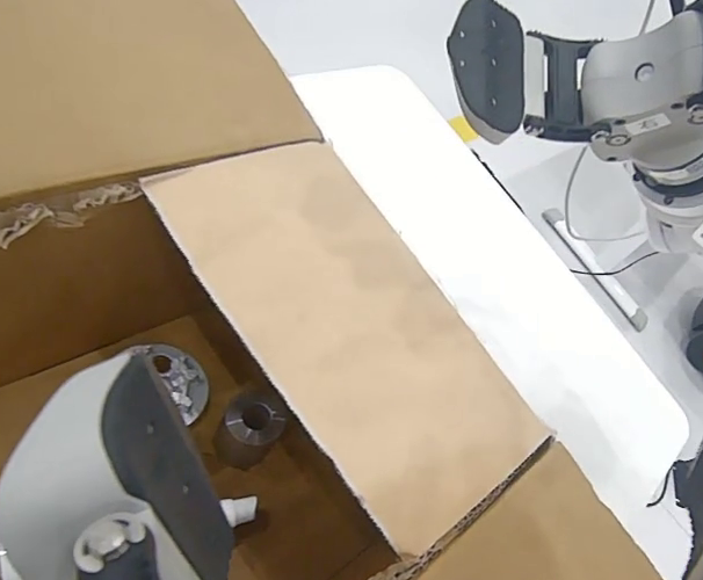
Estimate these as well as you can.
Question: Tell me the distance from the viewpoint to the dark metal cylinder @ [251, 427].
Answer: 37.1 cm

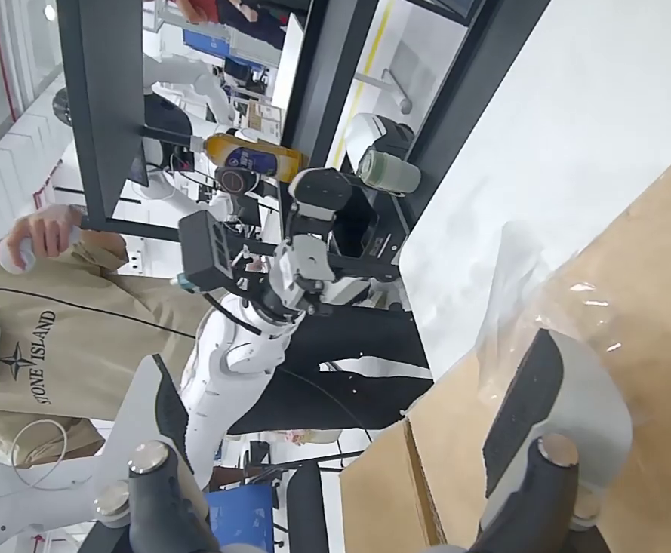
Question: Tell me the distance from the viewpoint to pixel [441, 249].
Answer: 48.6 cm

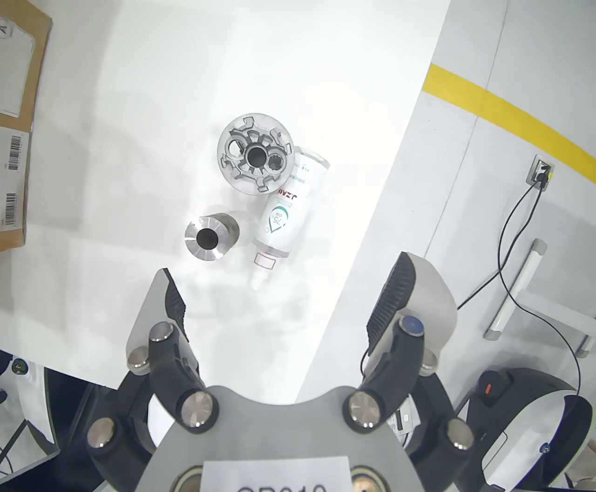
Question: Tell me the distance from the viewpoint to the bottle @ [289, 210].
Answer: 20.4 cm

